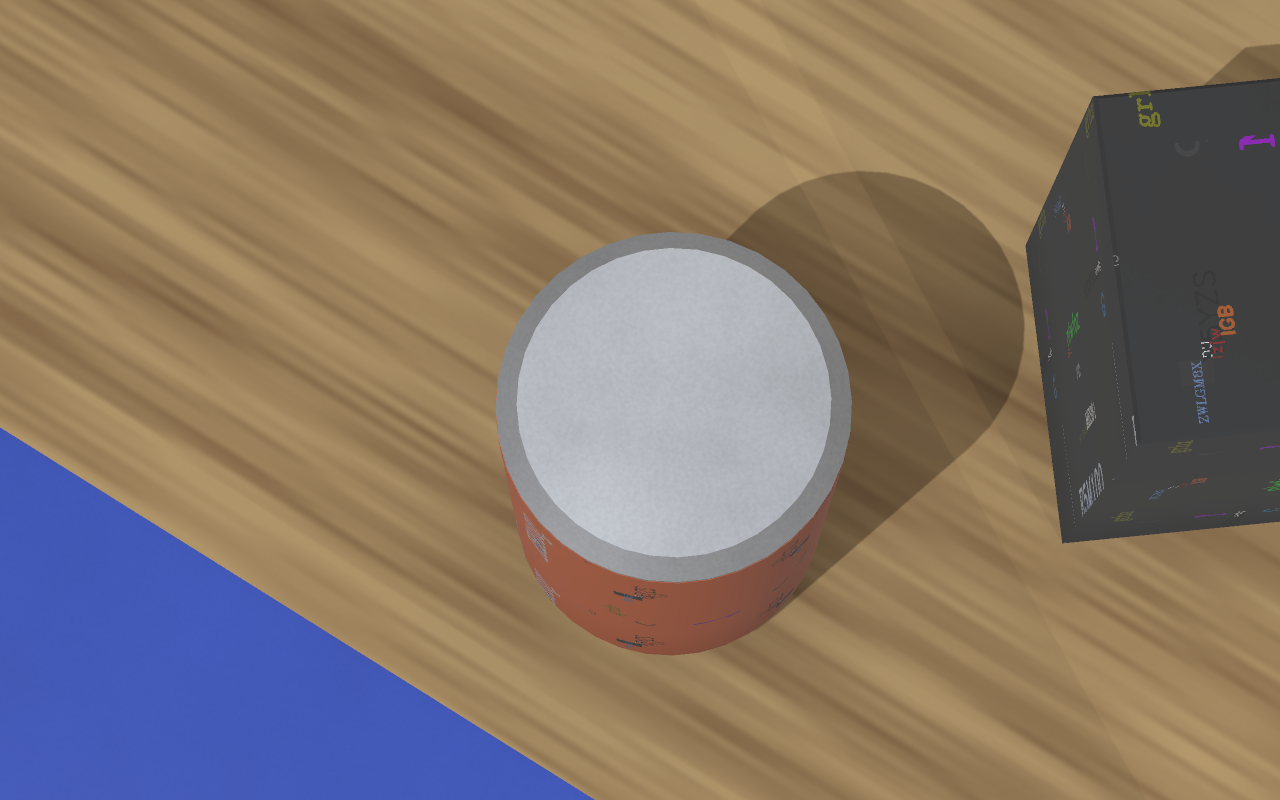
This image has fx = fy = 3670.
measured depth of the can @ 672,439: 0.675 m.
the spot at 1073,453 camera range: 0.762 m.
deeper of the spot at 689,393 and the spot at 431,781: The spot at 431,781.
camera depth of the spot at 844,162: 0.811 m.
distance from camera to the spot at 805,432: 0.675 m.
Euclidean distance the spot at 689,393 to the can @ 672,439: 0.009 m.
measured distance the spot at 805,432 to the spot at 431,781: 0.153 m.
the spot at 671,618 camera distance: 0.725 m.
